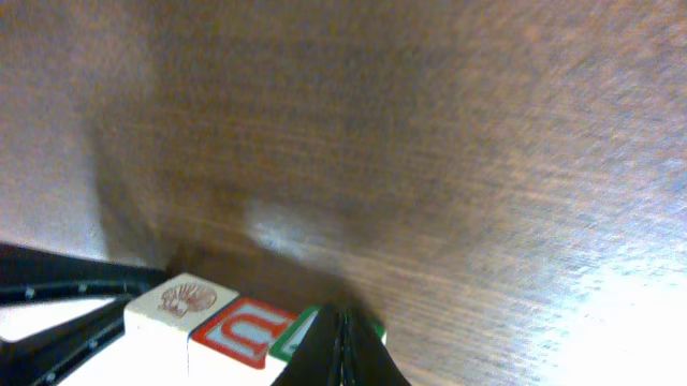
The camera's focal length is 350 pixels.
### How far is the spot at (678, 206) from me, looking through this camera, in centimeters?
8.2 centimeters from the camera.

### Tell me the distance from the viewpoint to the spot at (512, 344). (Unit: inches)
About 4.1 inches.

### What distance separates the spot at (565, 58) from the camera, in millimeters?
The spot at (565, 58) sits about 84 millimeters away.

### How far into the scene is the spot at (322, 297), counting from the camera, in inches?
5.0 inches or so.

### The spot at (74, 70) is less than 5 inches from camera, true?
No.

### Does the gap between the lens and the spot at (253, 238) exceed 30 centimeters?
No.

